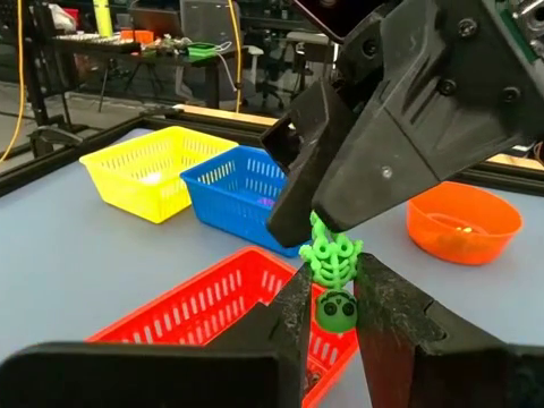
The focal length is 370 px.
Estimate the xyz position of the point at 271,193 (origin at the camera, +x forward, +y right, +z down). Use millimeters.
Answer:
(462, 0, -13)

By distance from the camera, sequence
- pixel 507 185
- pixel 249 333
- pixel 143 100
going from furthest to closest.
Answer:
pixel 143 100 → pixel 507 185 → pixel 249 333

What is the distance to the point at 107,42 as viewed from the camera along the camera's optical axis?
77.16 inches

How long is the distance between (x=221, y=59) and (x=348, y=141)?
2.21 m

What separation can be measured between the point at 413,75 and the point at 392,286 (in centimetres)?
6.4

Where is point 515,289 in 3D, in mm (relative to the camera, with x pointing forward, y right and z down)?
(342, 235, 83)

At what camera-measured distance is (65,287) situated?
0.32m

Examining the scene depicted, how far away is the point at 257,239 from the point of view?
377 mm

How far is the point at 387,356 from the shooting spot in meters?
0.06

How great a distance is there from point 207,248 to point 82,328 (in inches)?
5.20

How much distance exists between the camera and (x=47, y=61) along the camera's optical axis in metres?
2.16

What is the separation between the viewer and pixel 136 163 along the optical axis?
47.4 cm

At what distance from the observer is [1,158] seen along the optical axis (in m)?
2.46

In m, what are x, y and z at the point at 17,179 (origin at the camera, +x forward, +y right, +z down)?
(0.463, -0.315, -0.030)

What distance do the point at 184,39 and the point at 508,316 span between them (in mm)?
2185

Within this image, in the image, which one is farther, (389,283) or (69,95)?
(69,95)

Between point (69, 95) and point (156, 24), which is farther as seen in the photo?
point (69, 95)

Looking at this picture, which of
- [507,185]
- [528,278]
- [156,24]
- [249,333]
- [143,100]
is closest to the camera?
[249,333]

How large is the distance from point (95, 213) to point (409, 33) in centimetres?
39.6

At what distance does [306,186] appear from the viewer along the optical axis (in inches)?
4.89

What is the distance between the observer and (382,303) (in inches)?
2.82

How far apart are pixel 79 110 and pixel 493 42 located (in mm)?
3854

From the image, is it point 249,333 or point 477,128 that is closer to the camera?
point 249,333
